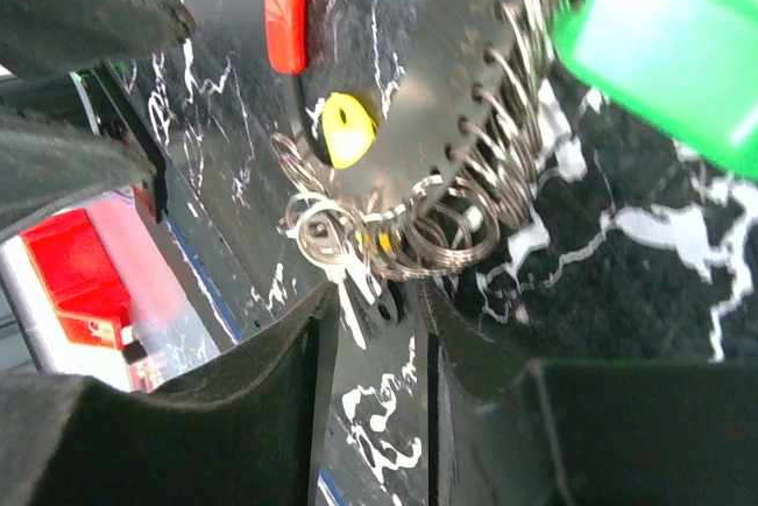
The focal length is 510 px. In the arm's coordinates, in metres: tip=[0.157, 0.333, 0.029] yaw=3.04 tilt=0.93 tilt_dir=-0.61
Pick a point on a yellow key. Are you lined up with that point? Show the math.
Yellow key: pixel (346, 121)
Spot straight below the gripper: (397, 280)
Error right in the picture ≈ -0.023 m
Error up in the picture ≈ 0.045 m
Picture right, in the arm's axes = (cos(yaw), sin(yaw)) = (cos(3.04), sin(3.04)) = (-0.995, 0.101)
Picture up, in the arm's axes = (-sin(yaw), cos(yaw)) = (-0.101, -0.995)
Move = error right × picture right + error up × picture up = -0.023 × (-0.995, 0.101) + 0.045 × (-0.101, -0.995) = (0.018, -0.047) m
Target = tip + move = (0.157, 0.333) + (0.018, -0.047) = (0.175, 0.286) m
Length of the move = √(0.018² + (-0.047)²) = 0.050 m
Lined up (within 0.02 m)? 0.050 ≥ 0.02, so no
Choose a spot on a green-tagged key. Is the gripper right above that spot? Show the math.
Green-tagged key: pixel (743, 81)
Spot straight below the gripper: (397, 280)
Error right in the picture ≈ 0.075 m
Error up in the picture ≈ 0.070 m
Picture right, in the arm's axes = (cos(yaw), sin(yaw)) = (cos(3.04), sin(3.04)) = (-0.995, 0.101)
Picture up, in the arm's axes = (-sin(yaw), cos(yaw)) = (-0.101, -0.995)
Move = error right × picture right + error up × picture up = 0.075 × (-0.995, 0.101) + 0.070 × (-0.101, -0.995) = (-0.082, -0.062) m
Target = tip + move = (0.157, 0.333) + (-0.082, -0.062) = (0.075, 0.271) m
Length of the move = √((-0.082)² + (-0.062)²) = 0.103 m
Lined up (within 0.02 m)? 0.103 ≥ 0.02, so no
